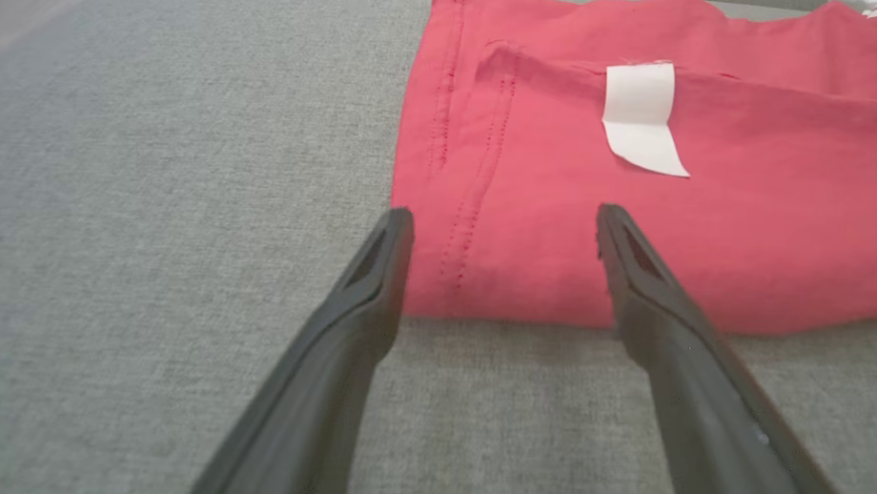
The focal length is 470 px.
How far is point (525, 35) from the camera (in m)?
0.231
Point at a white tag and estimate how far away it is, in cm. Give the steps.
Location: (642, 118)
Endpoints: (604, 127), (668, 118)
Size in the image = sqrt((668 - 604)^2 + (127 - 118)^2) = 65 px
Physical size: about 2.5 cm
Distance from the camera = focal length * physical size / size in the image = 470 * 2.5 / 65 = 18.1 cm
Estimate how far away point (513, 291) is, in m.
0.122
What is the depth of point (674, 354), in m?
0.072
